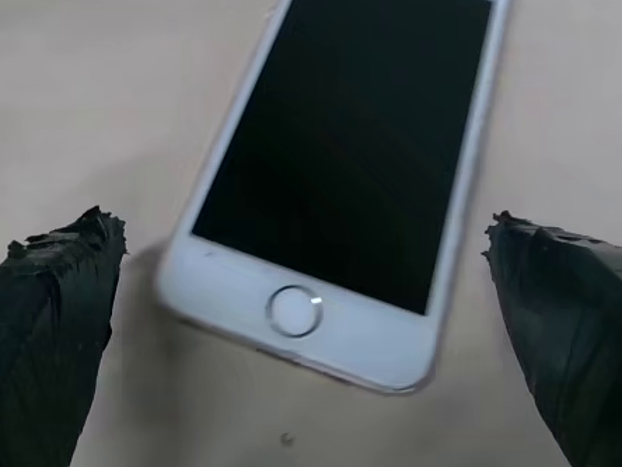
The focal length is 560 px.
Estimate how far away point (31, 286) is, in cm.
6.7
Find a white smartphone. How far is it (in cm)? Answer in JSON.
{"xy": [314, 246], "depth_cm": 10.7}
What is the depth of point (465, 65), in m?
0.128
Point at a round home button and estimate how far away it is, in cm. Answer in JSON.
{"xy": [294, 307], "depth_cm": 10.1}
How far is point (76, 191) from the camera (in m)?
0.116
